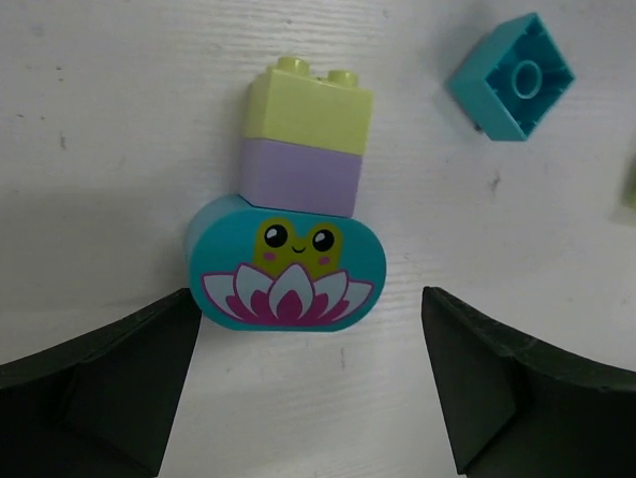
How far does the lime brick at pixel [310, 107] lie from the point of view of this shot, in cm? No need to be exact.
I'd say 12 cm.
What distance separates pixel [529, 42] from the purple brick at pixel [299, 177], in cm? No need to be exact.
Approximately 10 cm.
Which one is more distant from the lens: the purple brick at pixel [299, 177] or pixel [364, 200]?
I think pixel [364, 200].
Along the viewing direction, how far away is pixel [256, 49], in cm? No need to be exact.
14 cm.
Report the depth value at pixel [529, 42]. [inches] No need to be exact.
Its depth is about 6 in.
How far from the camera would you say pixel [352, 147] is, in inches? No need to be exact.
Somewhere near 5 in.
